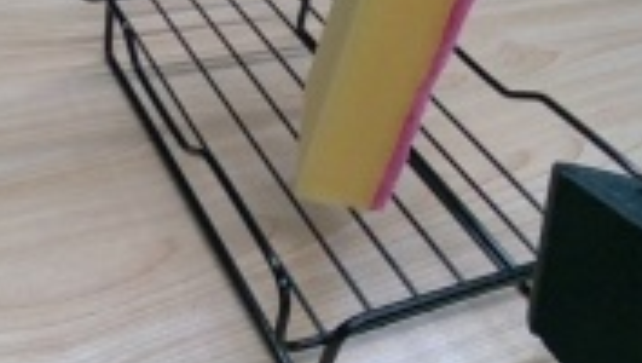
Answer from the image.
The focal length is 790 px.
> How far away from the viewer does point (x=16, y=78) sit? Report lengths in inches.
roughly 13.1 in
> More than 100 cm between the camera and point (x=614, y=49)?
no
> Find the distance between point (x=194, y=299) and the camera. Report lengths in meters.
roughly 0.271 m
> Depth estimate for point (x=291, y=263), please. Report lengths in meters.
roughly 0.296 m
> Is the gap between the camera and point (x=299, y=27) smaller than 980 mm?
yes
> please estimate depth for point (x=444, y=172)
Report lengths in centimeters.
roughly 35.7 cm
